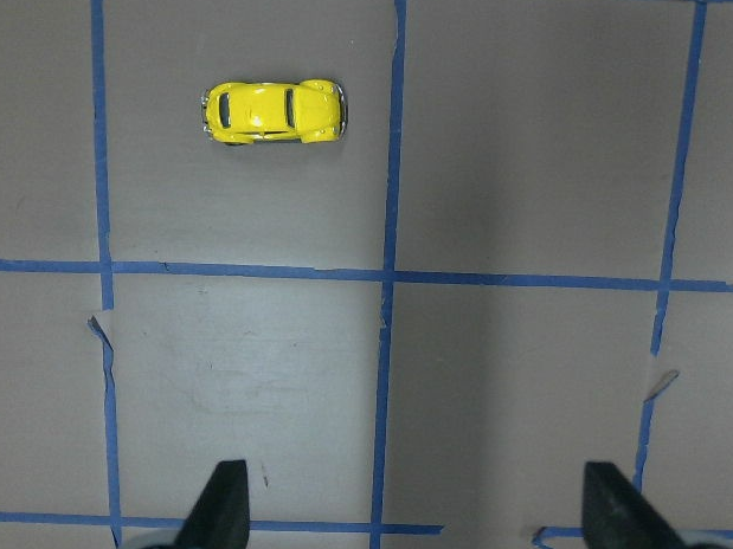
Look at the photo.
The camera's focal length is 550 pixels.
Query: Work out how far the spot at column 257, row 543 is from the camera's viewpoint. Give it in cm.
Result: 51.7 cm.
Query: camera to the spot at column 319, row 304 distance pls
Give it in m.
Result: 0.480 m.
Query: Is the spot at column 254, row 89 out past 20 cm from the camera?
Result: Yes.
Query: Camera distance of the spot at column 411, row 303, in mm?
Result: 481 mm.
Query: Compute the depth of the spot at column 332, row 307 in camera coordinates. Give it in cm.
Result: 48.1 cm.
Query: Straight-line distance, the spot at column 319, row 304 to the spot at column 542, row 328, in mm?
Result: 199 mm.
